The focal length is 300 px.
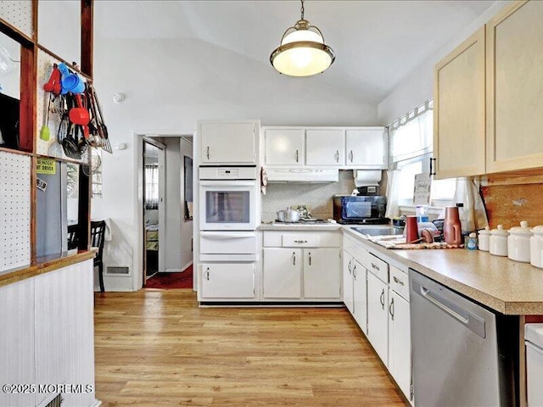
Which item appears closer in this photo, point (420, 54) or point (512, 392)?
point (512, 392)

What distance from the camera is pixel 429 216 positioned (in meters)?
2.74

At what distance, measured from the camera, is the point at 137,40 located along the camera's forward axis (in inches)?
150

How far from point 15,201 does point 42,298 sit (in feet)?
1.45

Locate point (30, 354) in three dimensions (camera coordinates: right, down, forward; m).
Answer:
(-1.01, 0.63, 1.27)

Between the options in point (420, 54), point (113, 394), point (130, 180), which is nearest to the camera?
point (113, 394)

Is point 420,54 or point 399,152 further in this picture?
point 399,152

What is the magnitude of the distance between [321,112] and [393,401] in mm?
3205

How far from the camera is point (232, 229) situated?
3406mm

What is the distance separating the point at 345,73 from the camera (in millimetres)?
3449

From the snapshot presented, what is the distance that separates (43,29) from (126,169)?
168 centimetres

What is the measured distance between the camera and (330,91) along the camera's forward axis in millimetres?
3906

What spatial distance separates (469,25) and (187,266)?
4836 millimetres

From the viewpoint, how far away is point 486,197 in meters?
1.95

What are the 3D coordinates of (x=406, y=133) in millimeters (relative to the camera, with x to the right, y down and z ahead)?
(1408, -728, 3164)

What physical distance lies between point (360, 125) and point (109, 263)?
3723 millimetres

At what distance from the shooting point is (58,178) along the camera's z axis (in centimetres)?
154

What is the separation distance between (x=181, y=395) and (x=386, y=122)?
11.4ft

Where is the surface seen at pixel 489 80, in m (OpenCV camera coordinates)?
(1.07, -0.60, 1.49)

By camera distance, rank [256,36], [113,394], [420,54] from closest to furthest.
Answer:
[113,394], [420,54], [256,36]

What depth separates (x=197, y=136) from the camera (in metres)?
3.52

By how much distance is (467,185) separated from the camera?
2.00 m

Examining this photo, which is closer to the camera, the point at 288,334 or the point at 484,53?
the point at 484,53
